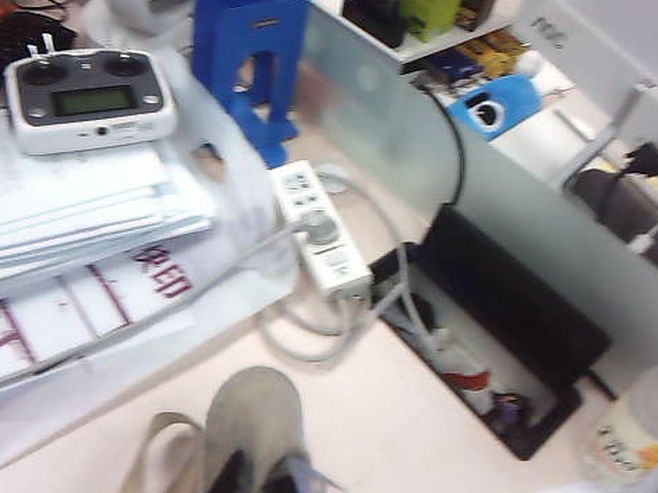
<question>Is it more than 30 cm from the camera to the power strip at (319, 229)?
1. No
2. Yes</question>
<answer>2</answer>
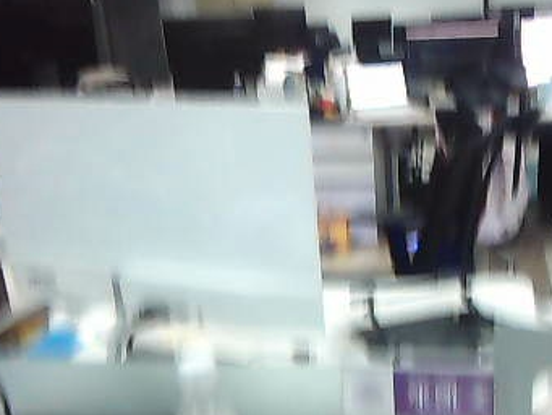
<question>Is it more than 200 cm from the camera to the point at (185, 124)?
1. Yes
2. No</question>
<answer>2</answer>
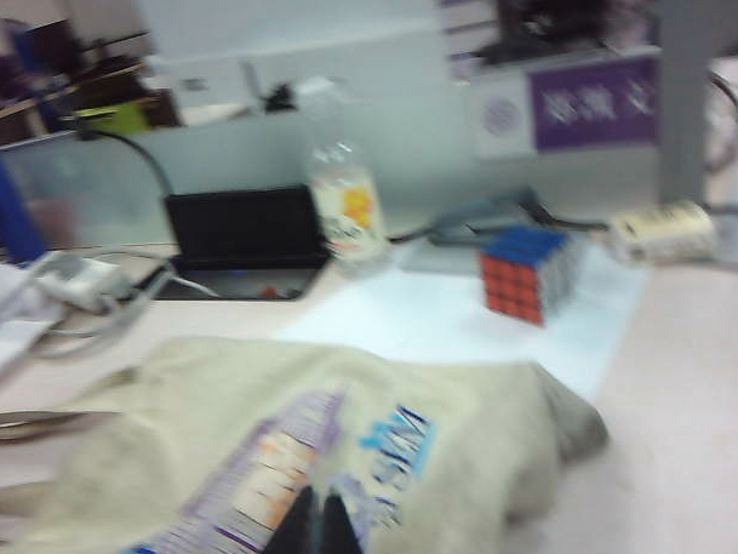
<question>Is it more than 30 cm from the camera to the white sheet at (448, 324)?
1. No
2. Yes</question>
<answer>2</answer>
